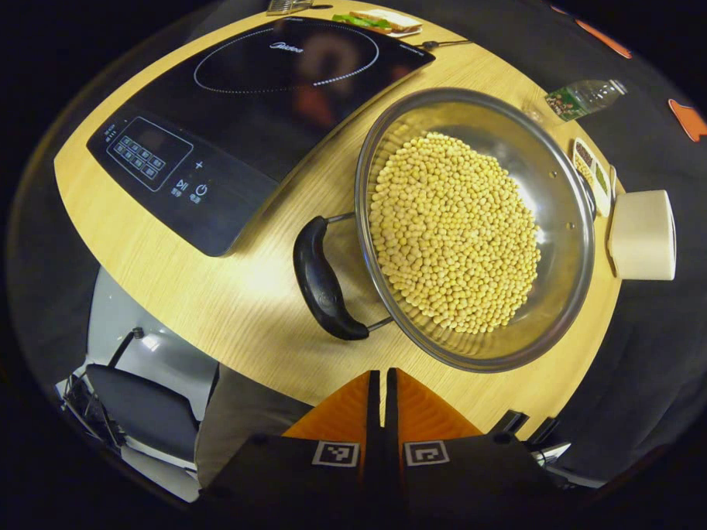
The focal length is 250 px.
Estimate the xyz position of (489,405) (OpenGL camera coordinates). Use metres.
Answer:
(0.165, -0.199, -0.226)

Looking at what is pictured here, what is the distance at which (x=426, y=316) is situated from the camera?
19.2 centimetres

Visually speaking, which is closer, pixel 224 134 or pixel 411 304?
pixel 224 134

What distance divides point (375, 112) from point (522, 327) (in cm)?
26.4

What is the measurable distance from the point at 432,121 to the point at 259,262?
19.7cm

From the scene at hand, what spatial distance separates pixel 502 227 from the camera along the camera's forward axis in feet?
0.687

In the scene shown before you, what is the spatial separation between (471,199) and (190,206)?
0.228 m

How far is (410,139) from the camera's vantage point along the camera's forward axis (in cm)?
18.9

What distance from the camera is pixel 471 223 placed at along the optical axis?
209mm

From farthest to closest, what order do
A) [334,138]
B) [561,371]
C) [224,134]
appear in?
[561,371]
[334,138]
[224,134]

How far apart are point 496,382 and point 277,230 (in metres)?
0.294

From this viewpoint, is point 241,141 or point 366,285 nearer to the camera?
point 241,141

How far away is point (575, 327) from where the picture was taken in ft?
0.875

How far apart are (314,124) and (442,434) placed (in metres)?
0.205

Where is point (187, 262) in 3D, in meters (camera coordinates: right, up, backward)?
(-0.124, 0.003, -0.154)

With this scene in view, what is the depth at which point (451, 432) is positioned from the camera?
0.068 m

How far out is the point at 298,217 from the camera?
17.3 centimetres

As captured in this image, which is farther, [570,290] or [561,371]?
[561,371]

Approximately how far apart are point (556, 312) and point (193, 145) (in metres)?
0.338

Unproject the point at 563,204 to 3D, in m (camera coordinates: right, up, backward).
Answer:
(0.222, 0.077, -0.187)

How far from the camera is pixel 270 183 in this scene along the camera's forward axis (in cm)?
13.3

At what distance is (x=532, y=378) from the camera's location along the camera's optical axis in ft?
0.799

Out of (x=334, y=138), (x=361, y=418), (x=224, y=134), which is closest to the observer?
(x=361, y=418)
